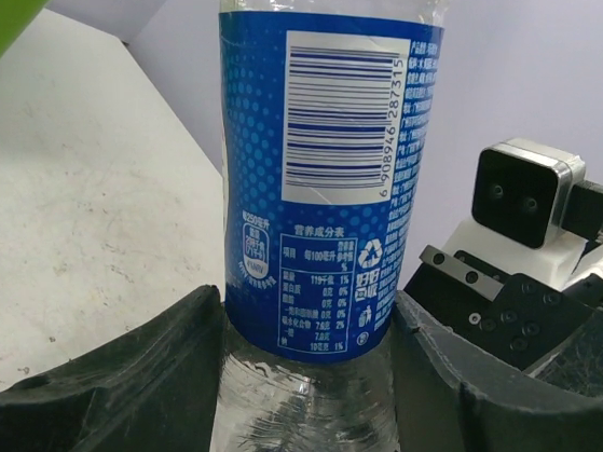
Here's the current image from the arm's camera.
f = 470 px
1. quick check: the spot at <321, 381> or the spot at <120, 386> closer to cam?
The spot at <120, 386> is closest.
2. What's the spatial distance between the spot at <69, 74> and the spot at <120, 386>?
Just about 28 inches.
3. Which lies at the greater depth: the spot at <479, 175> or the spot at <270, 96>?
Probably the spot at <479, 175>.
